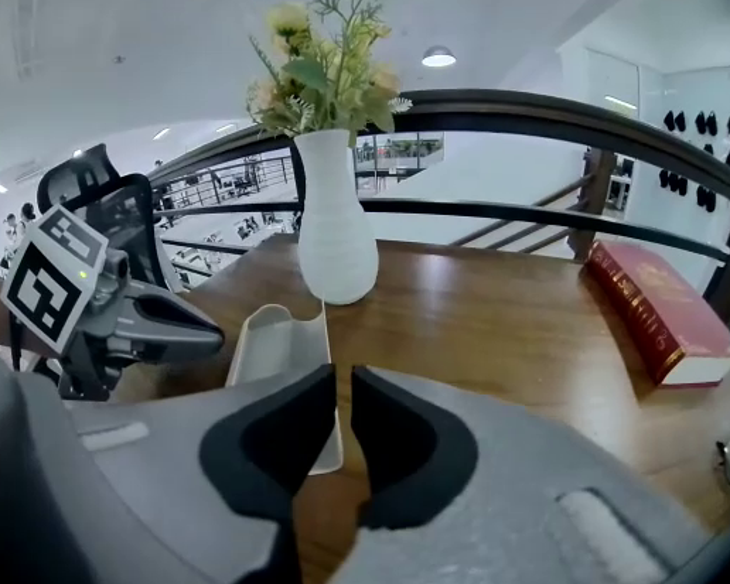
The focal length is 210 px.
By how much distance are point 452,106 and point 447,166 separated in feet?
5.24

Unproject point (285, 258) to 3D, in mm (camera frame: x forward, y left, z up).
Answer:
(401, 158, 66)

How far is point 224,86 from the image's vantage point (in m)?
2.33

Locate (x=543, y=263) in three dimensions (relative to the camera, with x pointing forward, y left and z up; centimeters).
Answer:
(32.3, -31.8, 4.1)

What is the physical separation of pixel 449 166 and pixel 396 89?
1817mm

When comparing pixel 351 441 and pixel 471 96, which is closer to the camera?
pixel 351 441

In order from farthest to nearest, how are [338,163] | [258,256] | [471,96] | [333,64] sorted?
1. [258,256]
2. [471,96]
3. [338,163]
4. [333,64]

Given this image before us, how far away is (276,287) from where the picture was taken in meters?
0.32

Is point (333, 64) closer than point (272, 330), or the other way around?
point (333, 64)

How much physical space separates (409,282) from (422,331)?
96mm

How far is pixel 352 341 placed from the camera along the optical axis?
0.23 m

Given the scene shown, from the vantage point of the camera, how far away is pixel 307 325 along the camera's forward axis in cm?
24.5

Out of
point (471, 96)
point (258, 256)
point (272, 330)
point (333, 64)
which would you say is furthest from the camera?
point (258, 256)

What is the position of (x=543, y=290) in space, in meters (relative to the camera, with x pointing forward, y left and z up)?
(0.270, -0.262, -0.005)

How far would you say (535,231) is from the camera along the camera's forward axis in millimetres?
1496

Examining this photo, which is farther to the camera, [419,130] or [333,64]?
[419,130]

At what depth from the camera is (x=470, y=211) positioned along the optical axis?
1.402 feet

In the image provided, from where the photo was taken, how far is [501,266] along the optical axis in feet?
1.08

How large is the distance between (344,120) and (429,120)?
268mm

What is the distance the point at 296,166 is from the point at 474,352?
0.54 m

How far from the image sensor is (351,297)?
265mm

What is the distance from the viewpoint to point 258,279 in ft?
1.13

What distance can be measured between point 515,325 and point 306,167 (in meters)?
0.29
